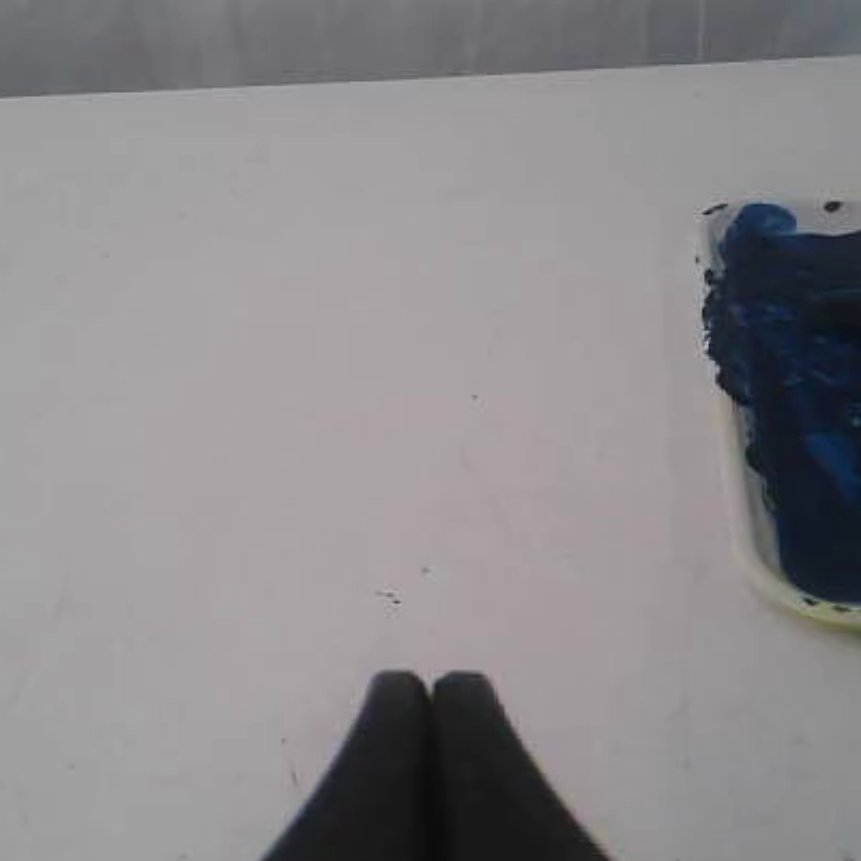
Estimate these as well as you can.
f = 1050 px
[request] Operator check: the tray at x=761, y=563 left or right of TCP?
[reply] right
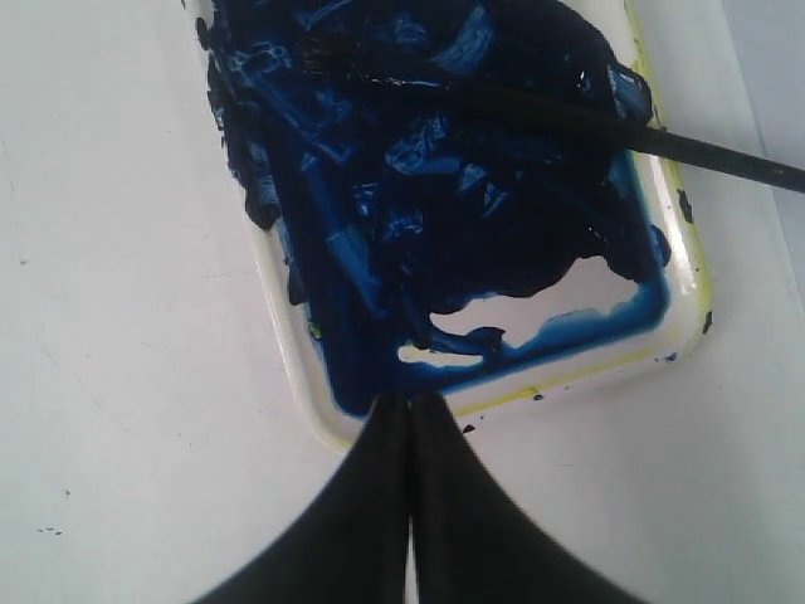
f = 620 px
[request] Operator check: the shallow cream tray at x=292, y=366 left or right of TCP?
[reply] left
